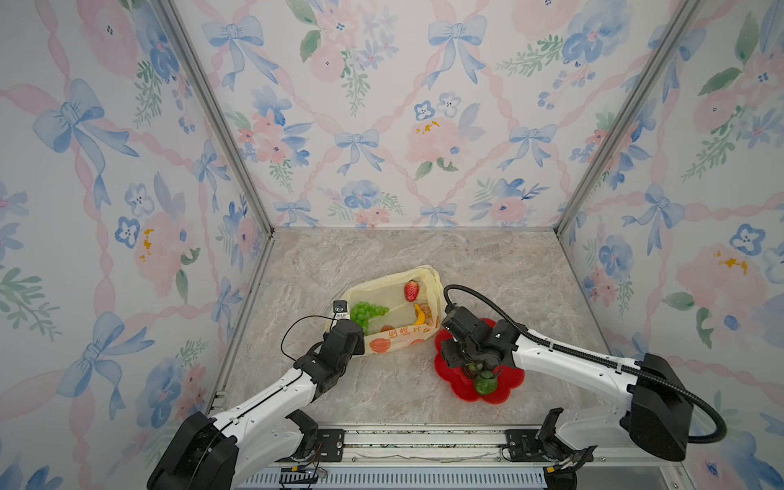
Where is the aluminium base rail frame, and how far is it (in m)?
(365, 456), 0.743 m
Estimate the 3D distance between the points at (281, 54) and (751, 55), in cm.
101.9
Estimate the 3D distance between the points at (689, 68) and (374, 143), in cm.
82.8
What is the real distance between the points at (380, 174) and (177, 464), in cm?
91.0
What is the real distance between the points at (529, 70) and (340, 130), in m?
0.561
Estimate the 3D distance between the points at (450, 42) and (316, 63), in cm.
35.4
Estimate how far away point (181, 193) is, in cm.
76.7
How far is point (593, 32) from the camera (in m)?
0.760
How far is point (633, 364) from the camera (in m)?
0.452
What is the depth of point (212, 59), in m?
0.797
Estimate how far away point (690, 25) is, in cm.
71.3
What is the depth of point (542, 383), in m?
0.855
